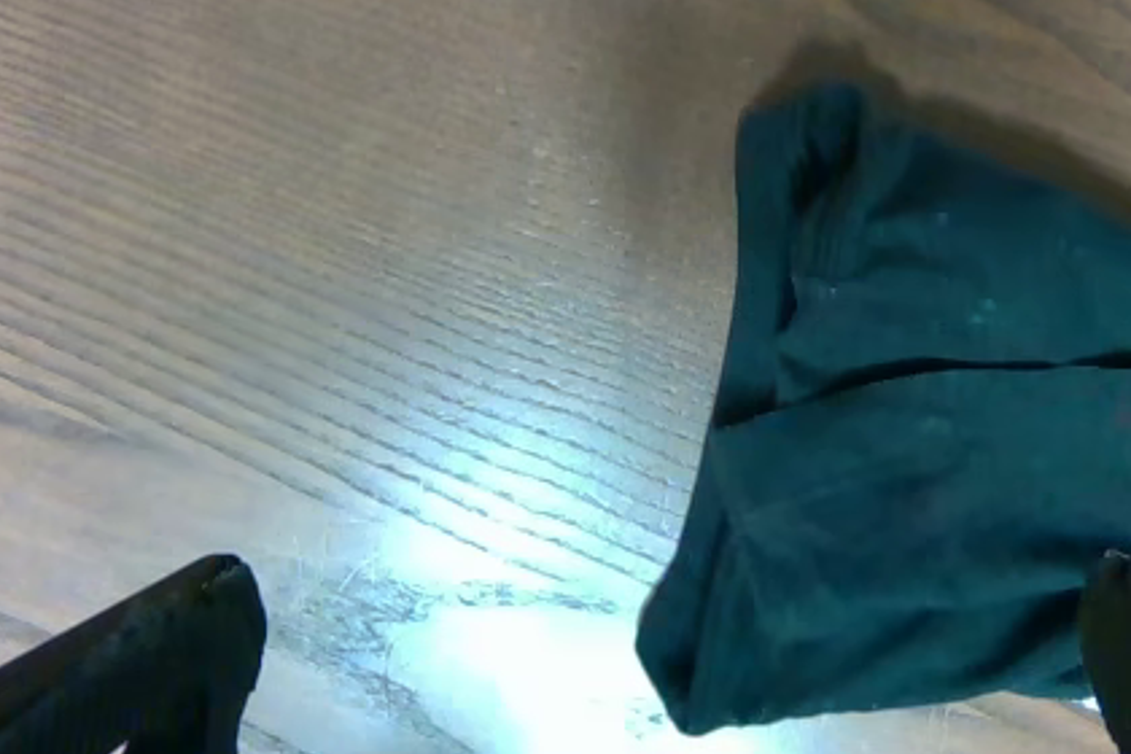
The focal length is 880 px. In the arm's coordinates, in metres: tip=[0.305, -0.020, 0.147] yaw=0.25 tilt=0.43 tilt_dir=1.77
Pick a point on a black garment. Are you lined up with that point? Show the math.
Black garment: at (1024, 397)
Where the gripper would land: (659, 394)
Gap right in the image ~ 0.103 m
Gap up in the image ~ 0.000 m
Image right, in the arm's axes = (cos(yaw), sin(yaw)) = (cos(0.25), sin(0.25)) = (0.969, 0.247)
Image up, in the arm's axes = (-sin(yaw), cos(yaw)) = (-0.247, 0.969)
Move = gap right * image right + gap up * image up = 0.103 * (0.969, 0.247) + 0.000 * (-0.247, 0.969) = (0.100, 0.025) m
Target = tip + move = (0.305, -0.020) + (0.100, 0.025) = (0.405, 0.005) m
Length of the move = sqrt(0.100**2 + 0.025**2) = 0.103 m
Lined up (within 0.02 m)? 0.103 >= 0.02, so no
